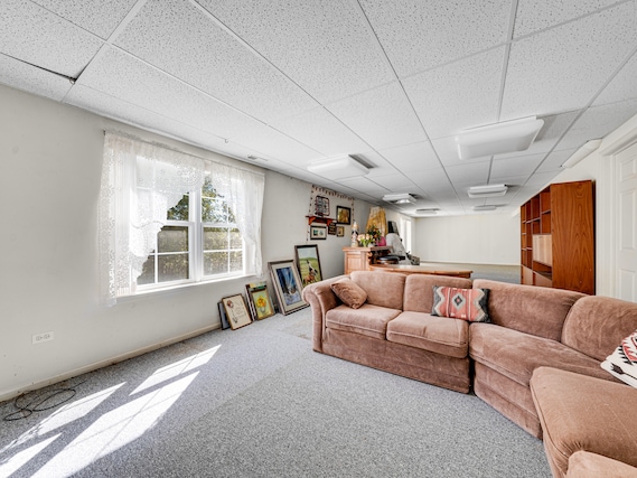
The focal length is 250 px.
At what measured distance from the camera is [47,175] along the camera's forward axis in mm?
2038

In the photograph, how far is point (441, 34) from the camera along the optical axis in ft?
4.39

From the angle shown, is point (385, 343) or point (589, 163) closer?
point (385, 343)

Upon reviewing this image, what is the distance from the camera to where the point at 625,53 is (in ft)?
4.82

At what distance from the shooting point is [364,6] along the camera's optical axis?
1180mm

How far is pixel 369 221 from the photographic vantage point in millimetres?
6823

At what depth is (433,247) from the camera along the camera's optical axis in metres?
11.1

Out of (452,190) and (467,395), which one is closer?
(467,395)

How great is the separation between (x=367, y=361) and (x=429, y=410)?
69 centimetres

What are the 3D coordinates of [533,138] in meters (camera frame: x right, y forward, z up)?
(2.08, 2.43, 0.98)

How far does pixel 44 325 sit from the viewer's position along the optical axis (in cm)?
203

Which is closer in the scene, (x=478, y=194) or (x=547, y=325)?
(x=547, y=325)

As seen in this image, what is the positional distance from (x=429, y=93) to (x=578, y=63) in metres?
0.84

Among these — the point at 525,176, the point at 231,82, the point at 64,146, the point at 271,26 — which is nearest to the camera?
the point at 271,26

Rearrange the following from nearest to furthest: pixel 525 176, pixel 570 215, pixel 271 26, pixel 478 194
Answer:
pixel 271 26, pixel 570 215, pixel 525 176, pixel 478 194

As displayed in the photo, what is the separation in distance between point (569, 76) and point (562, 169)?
3.05 m

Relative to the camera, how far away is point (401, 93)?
6.21ft

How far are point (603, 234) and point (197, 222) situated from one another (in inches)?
185

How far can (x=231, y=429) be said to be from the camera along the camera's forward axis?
1.62 metres

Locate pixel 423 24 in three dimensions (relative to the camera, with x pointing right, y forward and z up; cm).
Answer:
(54, 128, 111)

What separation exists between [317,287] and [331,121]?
5.64 feet

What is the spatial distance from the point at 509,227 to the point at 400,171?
27.5 feet

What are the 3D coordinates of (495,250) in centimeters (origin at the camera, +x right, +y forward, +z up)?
(701, 993, -45)
